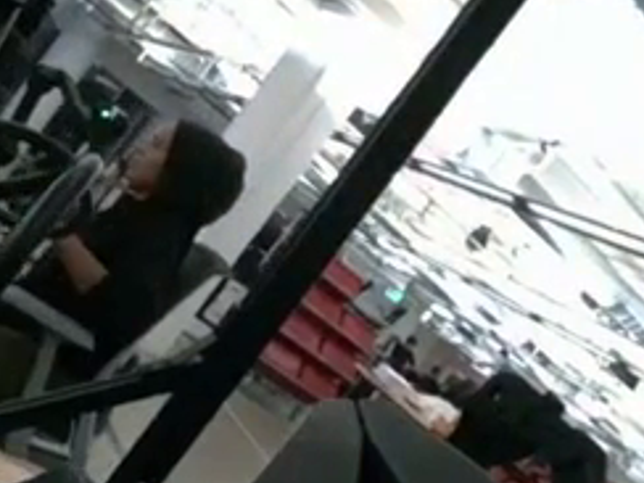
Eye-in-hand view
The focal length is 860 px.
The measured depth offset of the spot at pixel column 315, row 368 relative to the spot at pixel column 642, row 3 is ten feet.
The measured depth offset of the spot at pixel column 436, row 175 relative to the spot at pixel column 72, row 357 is twelve feet.
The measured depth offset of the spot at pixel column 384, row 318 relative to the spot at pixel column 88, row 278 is thirteen feet.
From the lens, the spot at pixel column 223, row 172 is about seven feet away.
